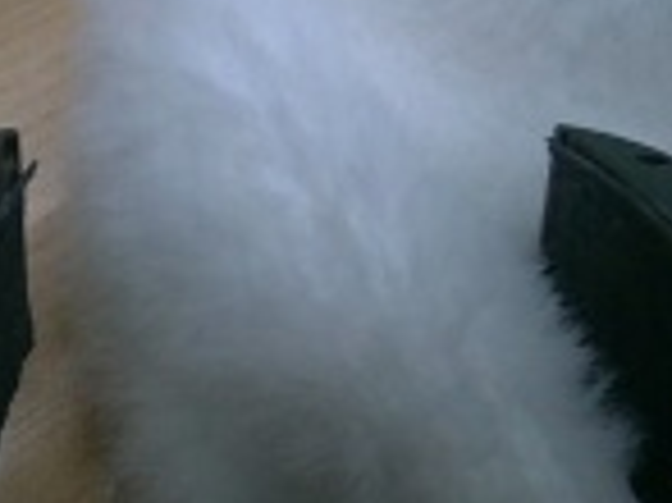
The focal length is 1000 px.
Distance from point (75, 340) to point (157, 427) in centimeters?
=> 1.3
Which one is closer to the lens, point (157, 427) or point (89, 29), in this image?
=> point (157, 427)
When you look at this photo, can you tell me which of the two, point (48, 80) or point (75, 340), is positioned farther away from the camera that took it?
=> point (48, 80)
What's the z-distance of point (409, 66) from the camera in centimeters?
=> 11.6
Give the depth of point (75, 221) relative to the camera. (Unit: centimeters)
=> 10.6
